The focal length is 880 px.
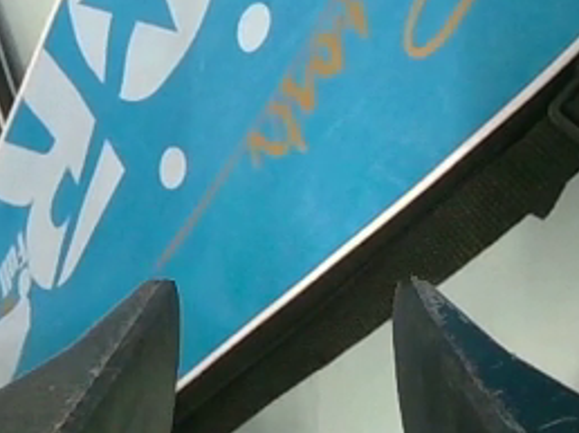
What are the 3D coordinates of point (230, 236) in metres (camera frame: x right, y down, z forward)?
(-0.021, 0.007, 0.307)

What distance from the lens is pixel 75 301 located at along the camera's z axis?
37.3 centimetres

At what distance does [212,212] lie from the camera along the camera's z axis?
316 mm

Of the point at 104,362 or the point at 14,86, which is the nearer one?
the point at 104,362

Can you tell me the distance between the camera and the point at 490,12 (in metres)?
0.24

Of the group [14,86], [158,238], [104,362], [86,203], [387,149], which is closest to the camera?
[104,362]

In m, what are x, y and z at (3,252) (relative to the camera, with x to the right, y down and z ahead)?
(-0.139, 0.017, 0.428)

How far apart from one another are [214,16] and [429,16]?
0.10 metres

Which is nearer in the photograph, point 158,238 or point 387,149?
point 387,149

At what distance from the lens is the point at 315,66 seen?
0.936 ft

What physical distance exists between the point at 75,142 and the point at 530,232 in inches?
8.05

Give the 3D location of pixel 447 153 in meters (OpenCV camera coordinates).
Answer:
(0.044, -0.018, 0.247)

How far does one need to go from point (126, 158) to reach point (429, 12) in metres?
0.15

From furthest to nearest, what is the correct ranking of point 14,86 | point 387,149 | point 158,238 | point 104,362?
point 14,86, point 158,238, point 387,149, point 104,362

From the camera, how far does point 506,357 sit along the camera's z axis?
0.11 meters

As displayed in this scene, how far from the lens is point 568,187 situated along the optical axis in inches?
10.88

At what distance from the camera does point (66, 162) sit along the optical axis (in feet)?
1.29

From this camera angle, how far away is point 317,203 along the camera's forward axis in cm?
28.0

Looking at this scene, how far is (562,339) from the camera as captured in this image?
27.9 centimetres

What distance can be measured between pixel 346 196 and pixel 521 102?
64mm

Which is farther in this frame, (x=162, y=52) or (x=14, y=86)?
(x=14, y=86)

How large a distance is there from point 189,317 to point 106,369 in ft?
0.71
